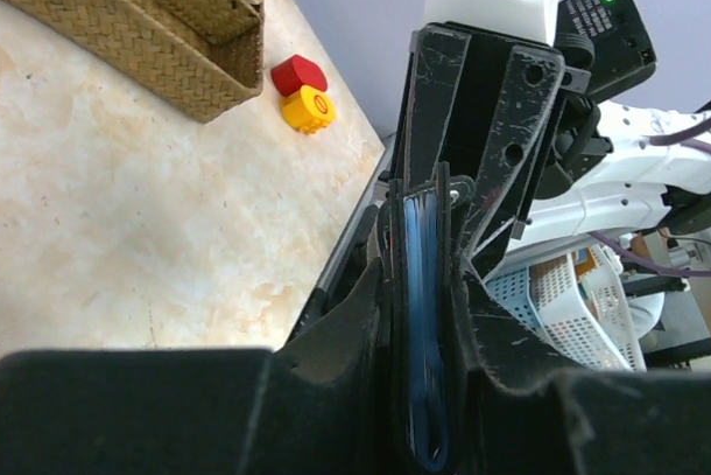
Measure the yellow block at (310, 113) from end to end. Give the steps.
Actual size ≈ 4.5 cm
Edge pixels: (297, 92), (320, 127)
Apparent size = √((320 − 297)² + (127 − 92)²) = 42 px
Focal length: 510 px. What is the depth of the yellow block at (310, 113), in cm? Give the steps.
Distance = focal length × actual size ÷ apparent size = 510 × 4.5 ÷ 42 = 54.6 cm
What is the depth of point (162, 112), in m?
0.40
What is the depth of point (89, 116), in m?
0.34
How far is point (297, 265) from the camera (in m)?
0.48
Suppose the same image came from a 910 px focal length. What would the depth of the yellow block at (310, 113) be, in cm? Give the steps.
Distance = focal length × actual size ÷ apparent size = 910 × 4.5 ÷ 42 = 97.5 cm
